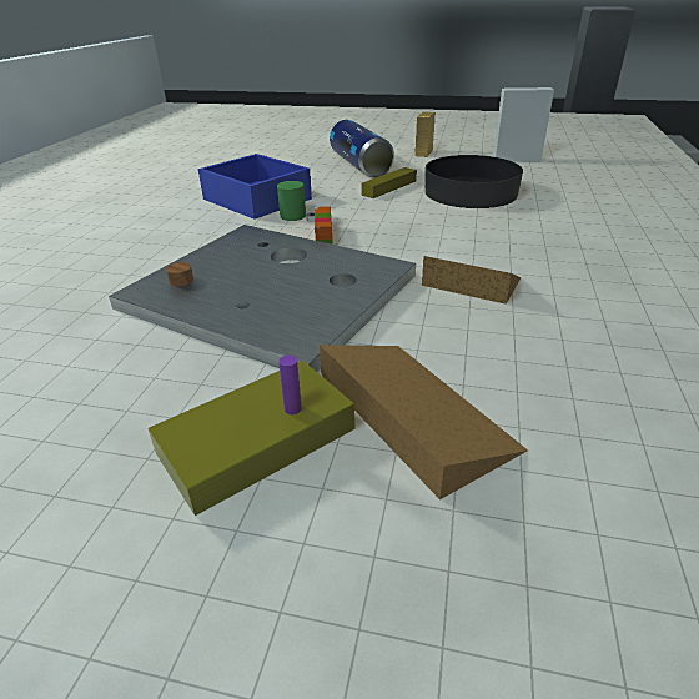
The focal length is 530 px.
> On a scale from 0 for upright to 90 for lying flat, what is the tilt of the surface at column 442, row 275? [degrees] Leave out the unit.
0
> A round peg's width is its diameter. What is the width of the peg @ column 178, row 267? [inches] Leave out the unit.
0.8
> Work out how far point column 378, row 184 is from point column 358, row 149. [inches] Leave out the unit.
3.3
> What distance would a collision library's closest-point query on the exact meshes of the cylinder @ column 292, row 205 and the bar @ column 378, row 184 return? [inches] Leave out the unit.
3.6
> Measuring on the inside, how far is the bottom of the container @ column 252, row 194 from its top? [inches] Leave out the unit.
1.4
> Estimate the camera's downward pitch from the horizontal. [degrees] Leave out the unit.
35
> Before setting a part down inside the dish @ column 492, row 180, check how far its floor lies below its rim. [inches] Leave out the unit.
1.1
